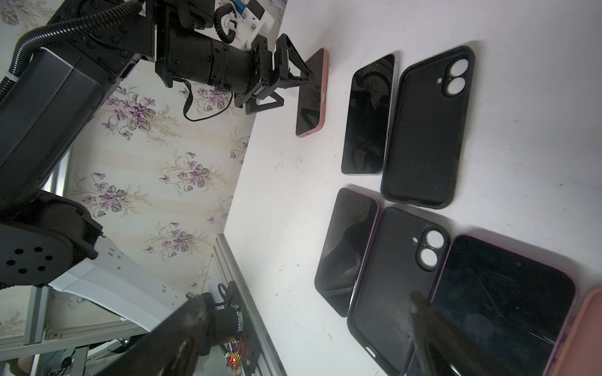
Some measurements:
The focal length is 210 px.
Q1. How far into the scene is point (336, 250), counting from the camera (m)?
A1. roughly 0.291 m

Q2. Which is further off, point (483, 38) or point (451, 357)?
A2. point (483, 38)

Q3. Could you estimate how far point (277, 30) is from the camera (m)?
A3. roughly 0.648 m

Q4. What's the length of the vector from point (298, 213) to point (270, 278) (m)?
A4. roughly 0.144 m

Q5. Point (270, 278) and point (89, 286): which one is nearer to the camera?
A5. point (89, 286)

Q6. Give the 3D distance separating point (483, 38) and point (277, 30). Use m.
A6. roughly 0.602 m

Q7. how far away is point (298, 213) from the camera in this shot
Use m.
A7. roughly 0.388 m

